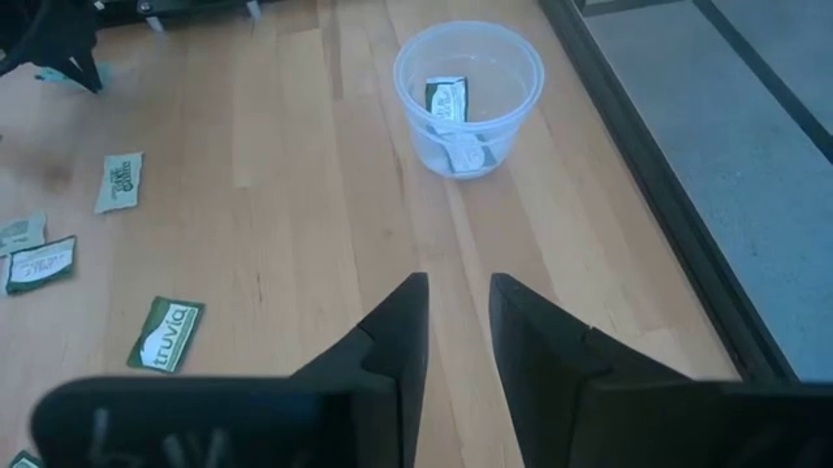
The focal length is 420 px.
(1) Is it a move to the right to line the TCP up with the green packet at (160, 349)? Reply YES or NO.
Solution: NO.
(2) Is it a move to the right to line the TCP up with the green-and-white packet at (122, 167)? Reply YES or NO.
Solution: NO.
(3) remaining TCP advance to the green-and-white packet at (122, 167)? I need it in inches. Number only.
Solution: 11
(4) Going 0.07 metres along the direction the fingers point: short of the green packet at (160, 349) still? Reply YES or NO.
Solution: YES.
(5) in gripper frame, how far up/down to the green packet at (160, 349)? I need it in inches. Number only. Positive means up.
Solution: -5
